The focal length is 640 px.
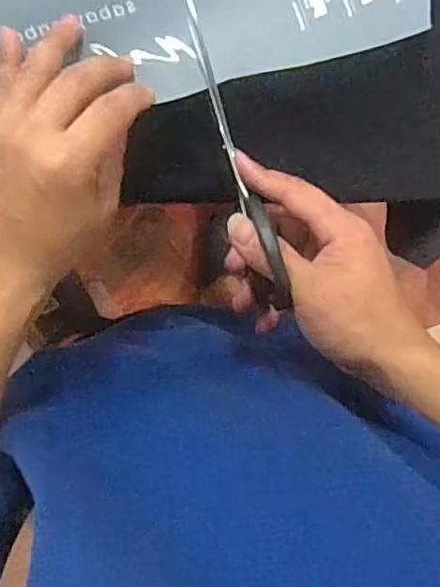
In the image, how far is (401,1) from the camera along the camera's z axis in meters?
0.384

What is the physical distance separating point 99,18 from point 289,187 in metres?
0.153

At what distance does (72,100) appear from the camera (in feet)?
1.059

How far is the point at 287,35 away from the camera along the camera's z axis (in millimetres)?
379

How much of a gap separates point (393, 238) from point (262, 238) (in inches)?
9.73

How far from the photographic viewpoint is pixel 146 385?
1.274ft

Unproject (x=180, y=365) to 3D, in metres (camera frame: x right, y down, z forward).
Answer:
(-0.026, 0.047, 0.421)

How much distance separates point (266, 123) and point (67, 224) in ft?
0.549

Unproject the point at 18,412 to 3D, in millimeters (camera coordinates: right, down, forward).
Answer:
(-114, 66, 356)

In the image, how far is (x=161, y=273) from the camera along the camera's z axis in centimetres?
131.0

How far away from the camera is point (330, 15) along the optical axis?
0.382m

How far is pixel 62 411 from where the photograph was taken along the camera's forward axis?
35.4 cm

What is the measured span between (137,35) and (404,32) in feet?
0.531

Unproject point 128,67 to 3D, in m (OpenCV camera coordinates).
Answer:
(-0.053, -0.132, 0.362)

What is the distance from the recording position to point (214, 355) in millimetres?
434

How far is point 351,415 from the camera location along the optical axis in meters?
0.359
